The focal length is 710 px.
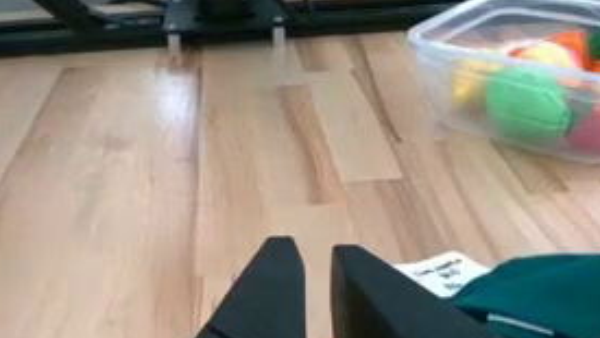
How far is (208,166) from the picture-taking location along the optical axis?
1.613ft

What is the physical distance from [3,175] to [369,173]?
25.6cm

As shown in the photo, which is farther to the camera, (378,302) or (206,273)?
(206,273)

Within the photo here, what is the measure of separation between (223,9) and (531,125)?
1.196 feet

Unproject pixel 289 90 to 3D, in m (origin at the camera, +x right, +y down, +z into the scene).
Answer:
(-0.011, -0.068, 0.610)

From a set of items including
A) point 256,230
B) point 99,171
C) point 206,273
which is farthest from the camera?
point 99,171

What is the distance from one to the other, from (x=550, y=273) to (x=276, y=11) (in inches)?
19.27

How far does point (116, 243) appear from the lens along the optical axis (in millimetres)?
411

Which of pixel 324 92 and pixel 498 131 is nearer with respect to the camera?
pixel 498 131

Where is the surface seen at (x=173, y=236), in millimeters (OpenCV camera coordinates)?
(-76, 40, 415)

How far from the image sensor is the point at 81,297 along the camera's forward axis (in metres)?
0.366

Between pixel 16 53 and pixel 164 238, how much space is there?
0.407 m

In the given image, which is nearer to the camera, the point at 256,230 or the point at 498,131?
the point at 256,230

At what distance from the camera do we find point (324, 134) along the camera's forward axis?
0.534 metres

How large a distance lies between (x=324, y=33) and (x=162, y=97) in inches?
8.51

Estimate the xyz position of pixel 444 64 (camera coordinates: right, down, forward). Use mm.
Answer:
(99, -73, 502)

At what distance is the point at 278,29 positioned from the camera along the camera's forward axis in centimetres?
72.1

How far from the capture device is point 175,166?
493 mm

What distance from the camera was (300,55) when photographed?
689 millimetres

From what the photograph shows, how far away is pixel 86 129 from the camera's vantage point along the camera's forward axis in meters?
0.551

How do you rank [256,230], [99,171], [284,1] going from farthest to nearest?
1. [284,1]
2. [99,171]
3. [256,230]

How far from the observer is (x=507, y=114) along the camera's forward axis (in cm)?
49.3
